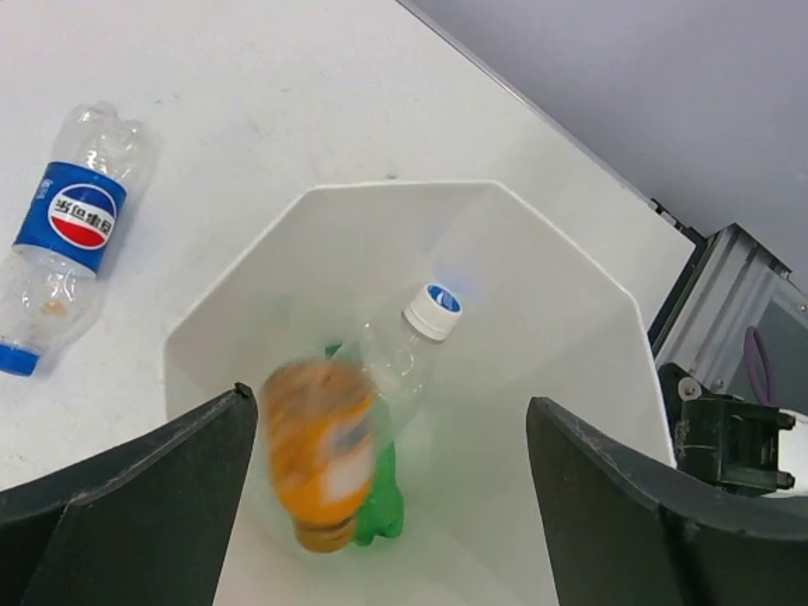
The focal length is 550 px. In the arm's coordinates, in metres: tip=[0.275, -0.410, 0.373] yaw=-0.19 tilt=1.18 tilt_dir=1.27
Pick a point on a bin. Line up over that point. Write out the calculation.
Bin: pixel (564, 337)
Spot straight below the gripper: (302, 469)
Gap right in the picture ≈ 0.119 m
Gap up in the picture ≈ 0.061 m
Picture right, in the arm's axes = (cos(yaw), sin(yaw)) = (cos(-0.19), sin(-0.19)) = (0.982, -0.189)
Picture up, in the arm's axes = (-sin(yaw), cos(yaw)) = (0.189, 0.982)
Move = gap right × picture right + gap up × picture up = 0.119 × (0.982, -0.189) + 0.061 × (0.189, 0.982) = (0.128, 0.037) m
New position = tip + move = (0.275, -0.410) + (0.128, 0.037) = (0.403, -0.373) m
Distance to move = √(0.128² + 0.037²) = 0.133 m
Lined up before moving (within 0.02 m)? 0.133 ≥ 0.02, so no
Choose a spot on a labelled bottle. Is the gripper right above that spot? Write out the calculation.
Labelled bottle: pixel (62, 239)
Spot straight below the gripper: (302, 469)
Gap right in the picture ≈ -0.198 m
Gap up in the picture ≈ 0.163 m
Picture right, in the arm's axes = (cos(yaw), sin(yaw)) = (cos(-0.19), sin(-0.19)) = (0.982, -0.189)
Picture up, in the arm's axes = (-sin(yaw), cos(yaw)) = (0.189, 0.982)
Move = gap right × picture right + gap up × picture up = -0.198 × (0.982, -0.189) + 0.163 × (0.189, 0.982) = (-0.164, 0.197) m
New position = tip + move = (0.275, -0.410) + (-0.164, 0.197) = (0.111, -0.213) m
Distance to move = √((-0.164)² + 0.197²) = 0.256 m
Lined up (within 0.02 m)? 0.256 ≥ 0.02, so no
